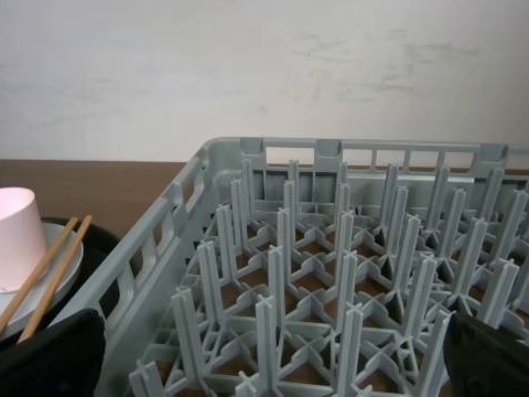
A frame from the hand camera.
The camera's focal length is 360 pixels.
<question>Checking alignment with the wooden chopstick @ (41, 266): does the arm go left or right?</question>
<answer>Easy: left.</answer>
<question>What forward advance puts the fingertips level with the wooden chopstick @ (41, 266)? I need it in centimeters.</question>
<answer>21.0 centimeters along the approach axis.</answer>
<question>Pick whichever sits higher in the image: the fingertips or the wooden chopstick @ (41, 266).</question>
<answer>The wooden chopstick @ (41, 266) is higher in the image.</answer>
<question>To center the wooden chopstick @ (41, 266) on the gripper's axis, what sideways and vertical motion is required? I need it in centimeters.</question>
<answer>Move the gripper 22.4 centimeters to the left and 13.1 centimeters down.</answer>
